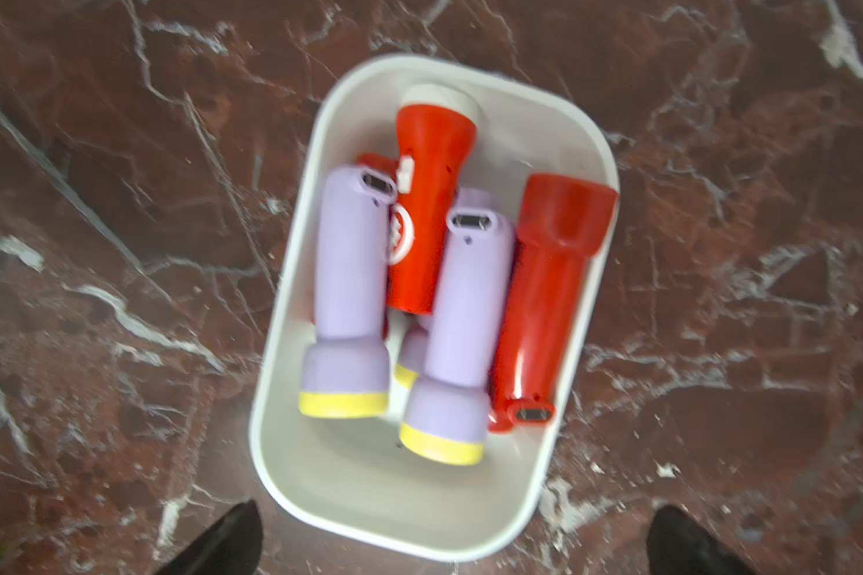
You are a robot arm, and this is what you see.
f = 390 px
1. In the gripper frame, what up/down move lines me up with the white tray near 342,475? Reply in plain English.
The TCP, moving up or down in the gripper's frame to center on the white tray near 342,475, needs to go 12.6 cm down.
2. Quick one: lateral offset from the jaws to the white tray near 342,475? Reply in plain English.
Measured left/right from the fingertips, the white tray sits 7.4 cm left.
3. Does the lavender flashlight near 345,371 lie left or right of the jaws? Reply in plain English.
Compared with the jaws, the lavender flashlight near 345,371 is off to the left.
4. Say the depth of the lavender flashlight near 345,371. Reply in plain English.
Measured from the camera, the lavender flashlight near 345,371 is 19.0 cm away.
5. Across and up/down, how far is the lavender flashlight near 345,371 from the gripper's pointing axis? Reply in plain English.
Aligning the claw with the lavender flashlight near 345,371 in the gripper's frame takes 5.3 cm left and 2.7 cm down.
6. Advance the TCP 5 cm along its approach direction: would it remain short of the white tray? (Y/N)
Y
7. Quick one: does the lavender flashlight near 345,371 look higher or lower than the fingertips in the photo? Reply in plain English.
The lavender flashlight near 345,371 is higher in the photo.
